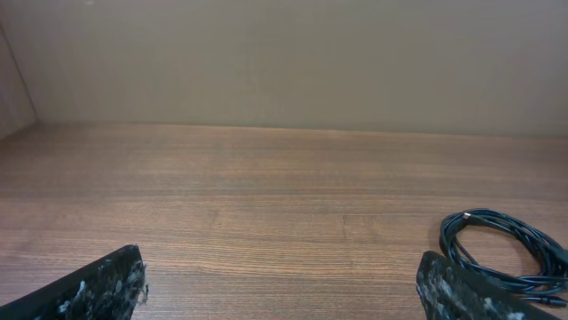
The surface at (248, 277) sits 29 cm from the camera.
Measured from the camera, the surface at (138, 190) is 42 cm away.
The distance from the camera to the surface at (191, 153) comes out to 52 cm.
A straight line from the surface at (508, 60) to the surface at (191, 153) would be 64 cm long.
